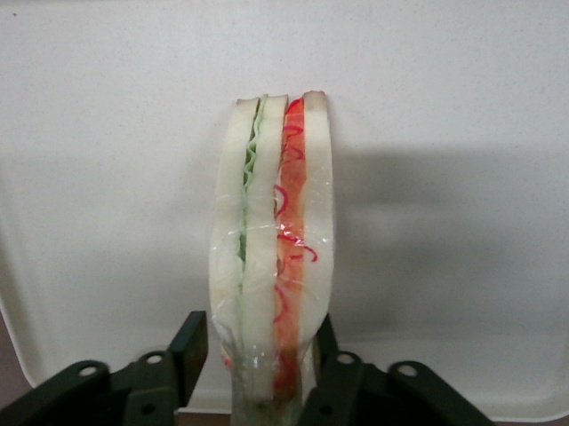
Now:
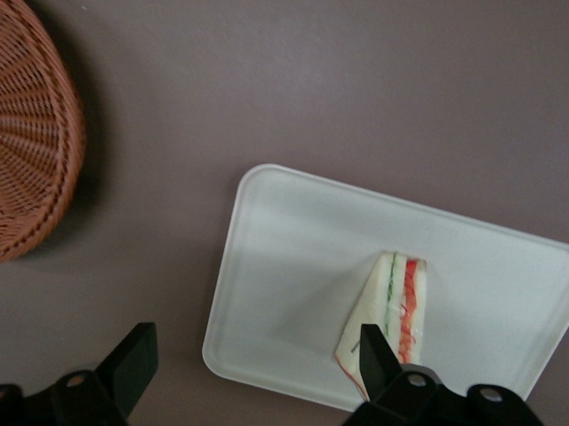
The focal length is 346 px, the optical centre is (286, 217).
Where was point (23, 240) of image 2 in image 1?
out of view
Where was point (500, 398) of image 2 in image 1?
on the gripper
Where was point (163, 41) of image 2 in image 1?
out of view
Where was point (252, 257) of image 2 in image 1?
[26, 198]
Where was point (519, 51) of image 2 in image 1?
out of view
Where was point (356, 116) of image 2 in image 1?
out of view
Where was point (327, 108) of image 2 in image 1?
out of view
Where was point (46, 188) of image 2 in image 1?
out of view
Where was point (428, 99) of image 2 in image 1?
out of view
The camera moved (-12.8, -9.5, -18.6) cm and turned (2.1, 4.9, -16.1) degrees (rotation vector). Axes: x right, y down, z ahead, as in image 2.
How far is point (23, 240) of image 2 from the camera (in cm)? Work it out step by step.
Match in image 1: out of view, so can't triangulate
Estimated depth ≈ 33.5 cm
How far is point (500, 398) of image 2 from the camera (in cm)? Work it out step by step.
Match in image 1: it moves with the camera, so can't triangulate
Estimated depth ≈ 9.2 cm
